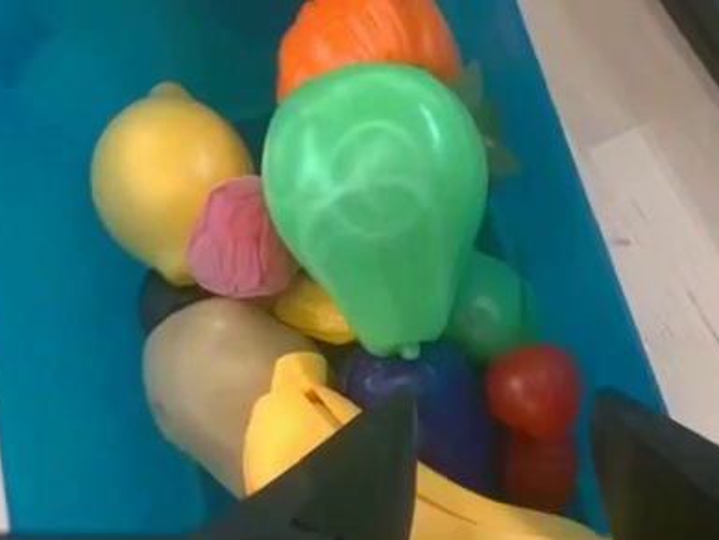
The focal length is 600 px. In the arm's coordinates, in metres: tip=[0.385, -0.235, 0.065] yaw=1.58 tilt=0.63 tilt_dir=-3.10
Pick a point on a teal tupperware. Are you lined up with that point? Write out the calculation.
Teal tupperware: pixel (50, 61)
Spot straight below the gripper: (490, 450)
Error right in the picture ≈ -0.110 m
Error up in the picture ≈ 0.092 m
Picture right, in the arm's axes = (cos(yaw), sin(yaw)) = (cos(1.58), sin(1.58)) = (-0.009, 1.000)
Picture up, in the arm's axes = (-sin(yaw), cos(yaw)) = (-1.000, -0.009)
Move = error right · picture right + error up · picture up = -0.110 · (-0.009, 1.000) + 0.092 · (-1.000, -0.009) = (-0.091, -0.111) m
Target = tip + move = (0.385, -0.235) + (-0.091, -0.111) = (0.294, -0.346) m
Distance to move = √((-0.091)² + (-0.111)²) = 0.144 m
Lined up (within 0.02 m)? 0.144 ≥ 0.02, so no
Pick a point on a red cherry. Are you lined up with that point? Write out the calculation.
Red cherry: pixel (535, 391)
Spot straight below the gripper: (490, 450)
Error right in the picture ≈ 0.012 m
Error up in the picture ≈ 0.014 m
Picture right, in the arm's axes = (cos(yaw), sin(yaw)) = (cos(1.58), sin(1.58)) = (-0.009, 1.000)
Picture up, in the arm's axes = (-sin(yaw), cos(yaw)) = (-1.000, -0.009)
Move = error right · picture right + error up · picture up = 0.012 · (-0.009, 1.000) + 0.014 · (-1.000, -0.009) = (-0.014, 0.012) m
Target = tip + move = (0.385, -0.235) + (-0.014, 0.012) = (0.371, -0.223) m
Distance to move = √((-0.014)² + 0.012²) = 0.018 m
Lined up (within 0.02 m)? 0.018 < 0.02, so yes
